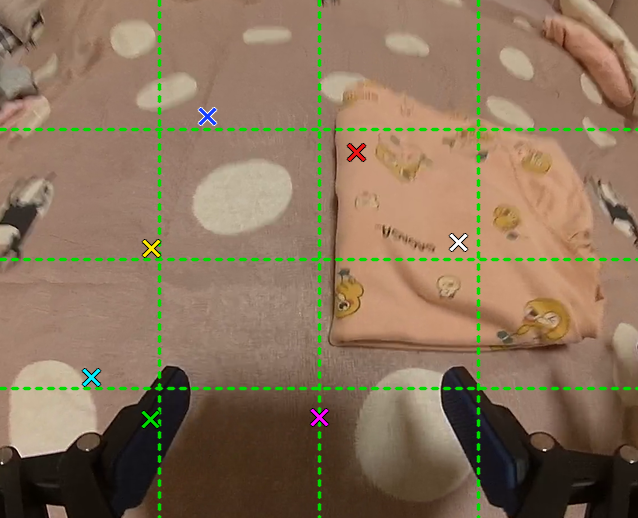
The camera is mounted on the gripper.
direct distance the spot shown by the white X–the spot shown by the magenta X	121 mm
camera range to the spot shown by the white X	186 mm
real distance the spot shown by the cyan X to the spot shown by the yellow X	88 mm
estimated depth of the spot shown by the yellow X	198 mm
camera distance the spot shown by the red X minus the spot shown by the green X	138 mm
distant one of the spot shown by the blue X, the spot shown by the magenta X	the spot shown by the blue X
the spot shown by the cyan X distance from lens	148 mm
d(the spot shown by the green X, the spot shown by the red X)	192 mm
